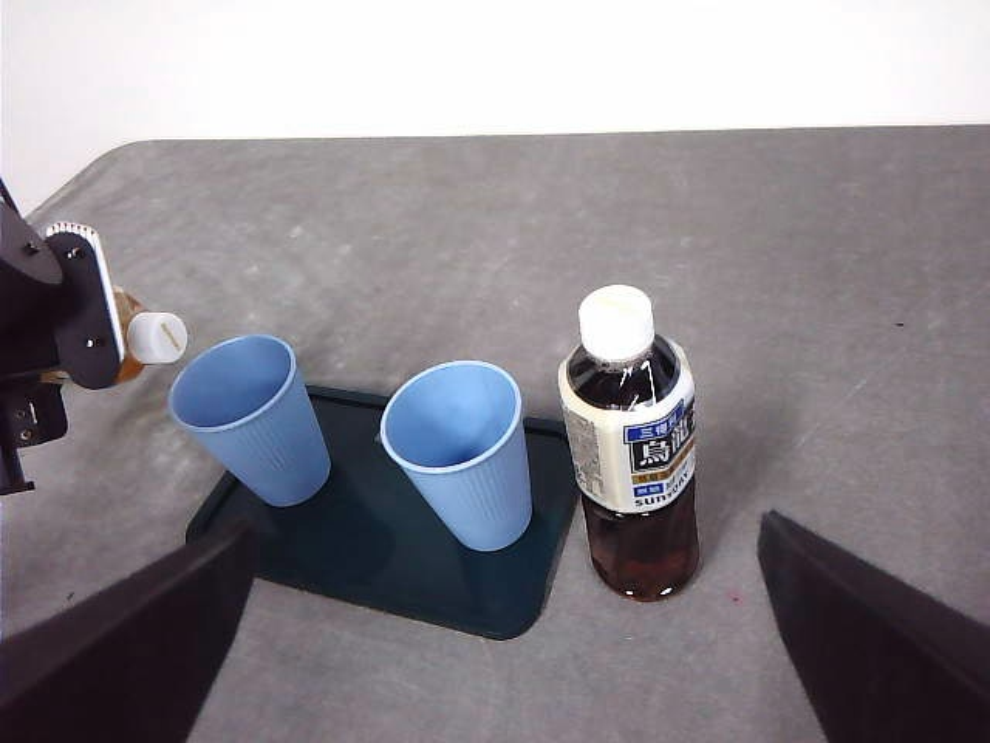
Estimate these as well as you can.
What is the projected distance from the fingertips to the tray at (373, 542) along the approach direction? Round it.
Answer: 29 centimetres
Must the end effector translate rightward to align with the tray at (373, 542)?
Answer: no
